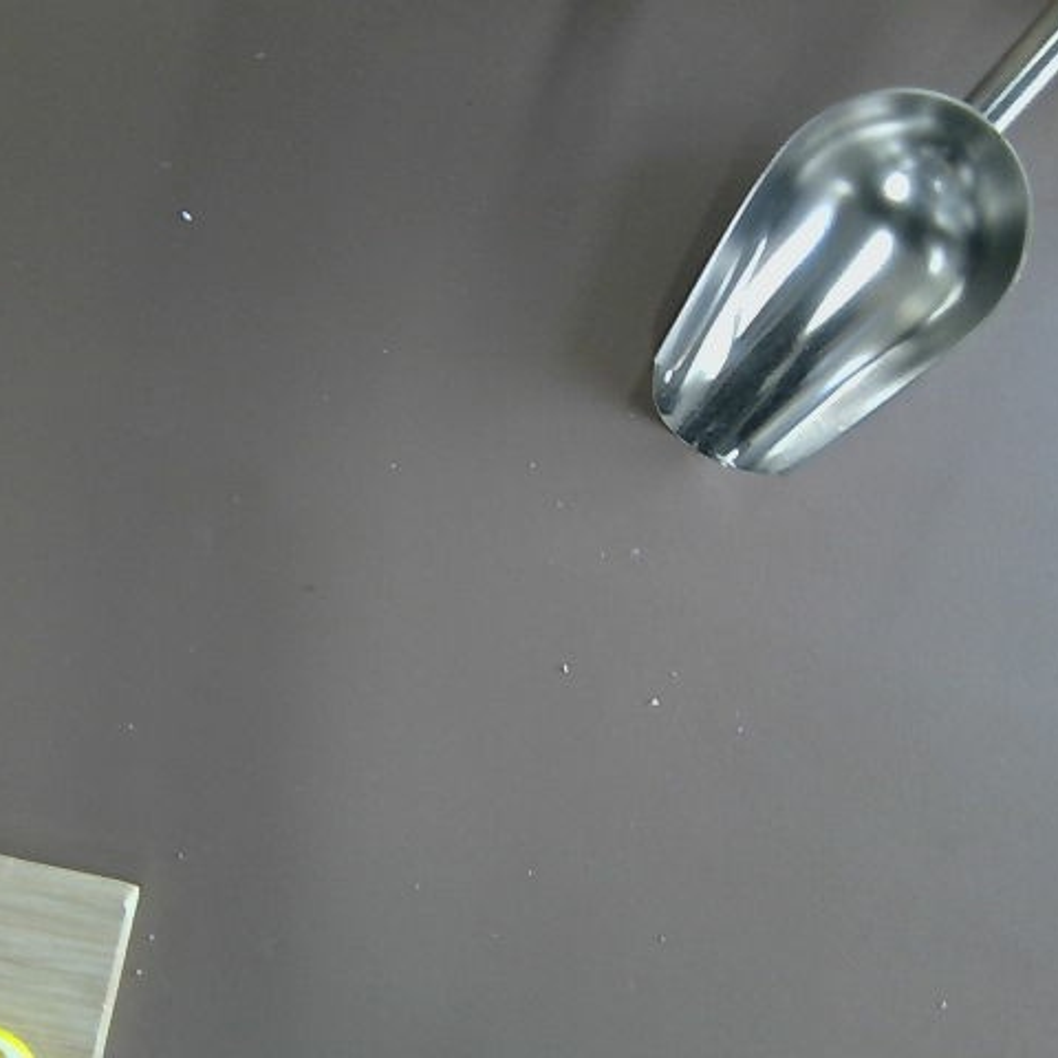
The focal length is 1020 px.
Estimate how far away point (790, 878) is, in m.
0.43
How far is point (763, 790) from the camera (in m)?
0.42
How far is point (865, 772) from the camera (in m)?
0.42
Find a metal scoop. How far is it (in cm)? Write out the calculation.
Pixel: (876, 241)
Edge pixels: (792, 138), (1002, 295)
Apparent size = √((1002 - 792)² + (295 - 138)²) = 262 px
Physical size ≈ 9.3 cm
Depth = focal length · physical size / apparent size = 1020 · 9.3 / 262 = 36.2 cm
